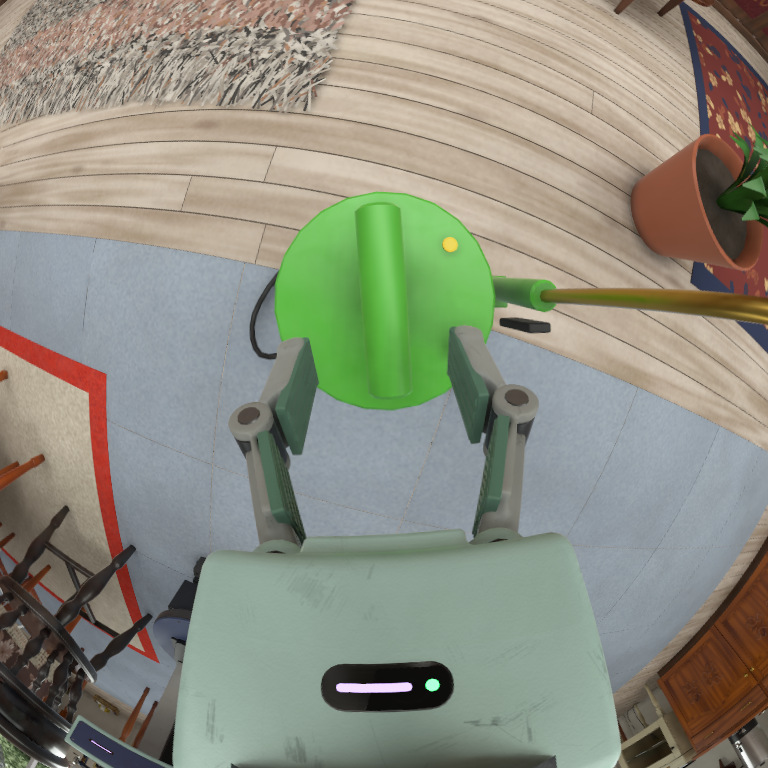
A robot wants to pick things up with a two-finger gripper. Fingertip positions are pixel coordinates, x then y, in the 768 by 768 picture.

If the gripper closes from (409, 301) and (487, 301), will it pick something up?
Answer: No

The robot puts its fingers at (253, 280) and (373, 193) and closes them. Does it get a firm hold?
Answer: No

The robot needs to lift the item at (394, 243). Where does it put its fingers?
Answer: [[343, 304], [424, 298]]

